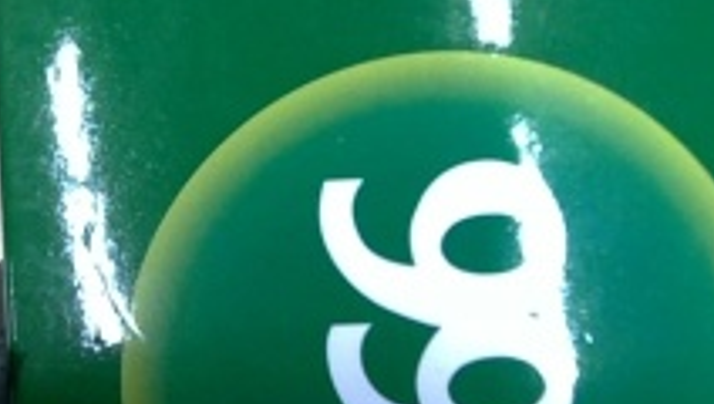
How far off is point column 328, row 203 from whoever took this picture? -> 6.6 centimetres
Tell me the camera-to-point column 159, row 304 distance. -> 6.7 centimetres
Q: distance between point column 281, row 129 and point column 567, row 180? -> 2.6 centimetres
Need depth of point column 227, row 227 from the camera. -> 6.6 centimetres
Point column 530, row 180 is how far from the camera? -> 6.5 centimetres
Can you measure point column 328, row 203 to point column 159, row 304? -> 1.8 centimetres
